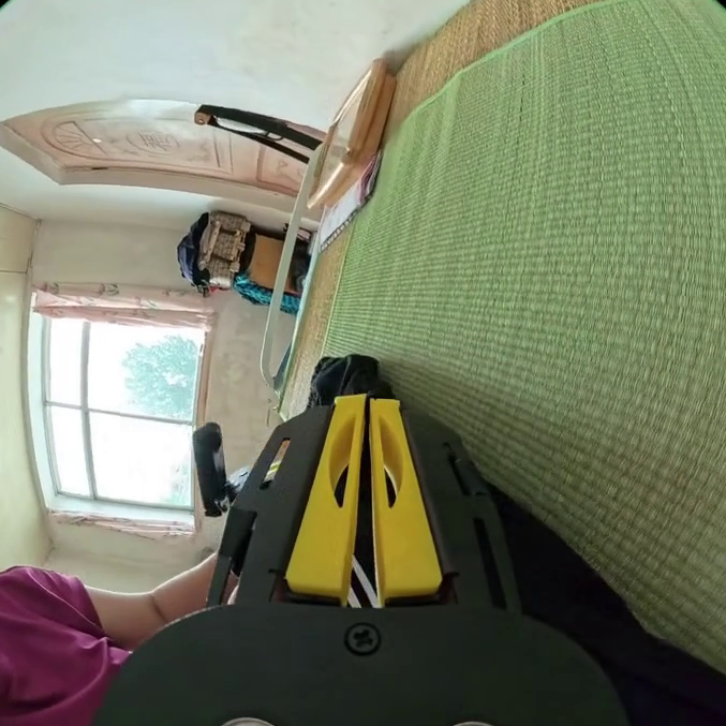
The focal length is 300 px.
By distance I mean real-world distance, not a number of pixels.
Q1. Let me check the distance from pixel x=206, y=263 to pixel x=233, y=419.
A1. 6.5 ft

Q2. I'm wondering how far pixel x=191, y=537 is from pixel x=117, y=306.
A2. 10.4 ft

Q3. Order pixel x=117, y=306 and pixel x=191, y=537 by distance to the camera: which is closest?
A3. pixel x=117, y=306

